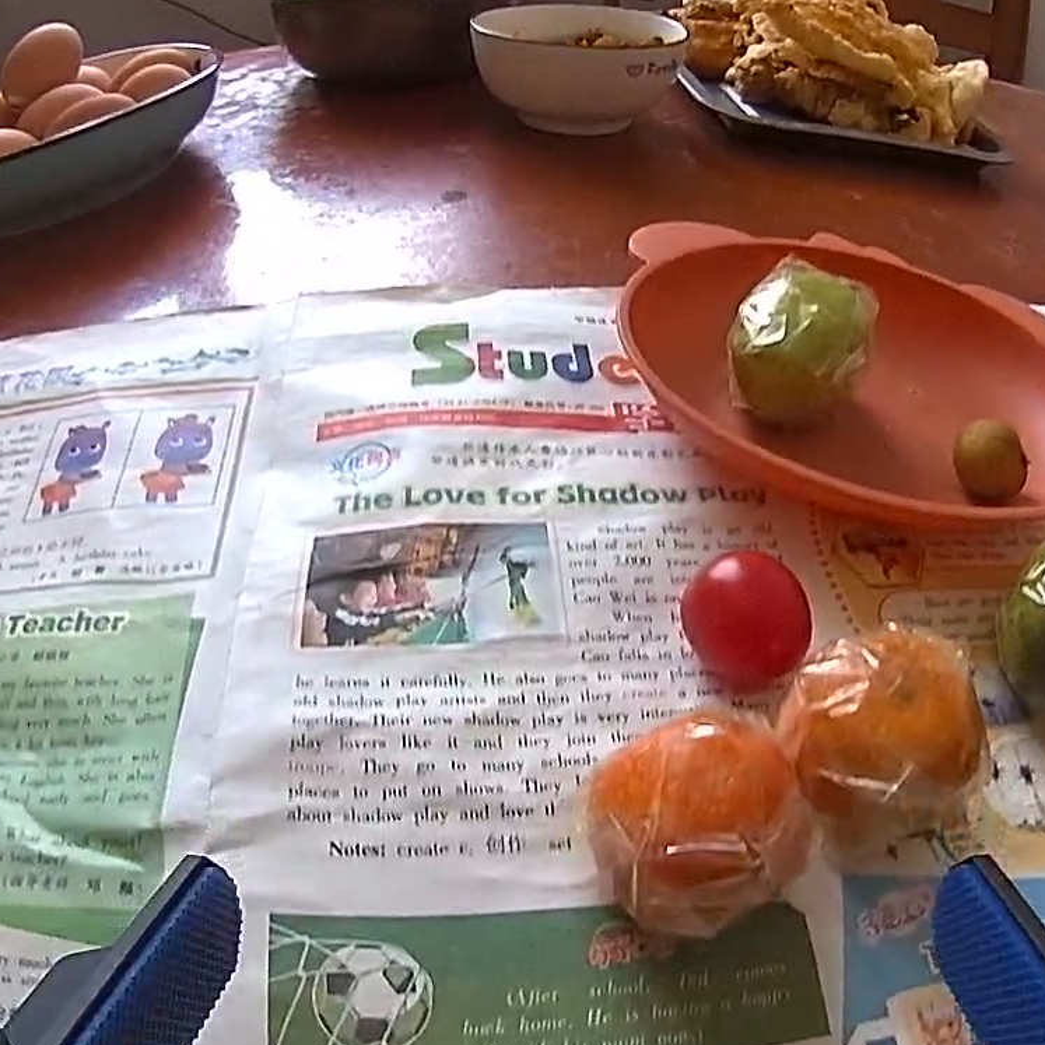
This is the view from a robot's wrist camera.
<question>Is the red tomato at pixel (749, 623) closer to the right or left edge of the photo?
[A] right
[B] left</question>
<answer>A</answer>
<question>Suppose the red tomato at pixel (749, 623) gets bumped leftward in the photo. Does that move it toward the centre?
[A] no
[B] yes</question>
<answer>B</answer>
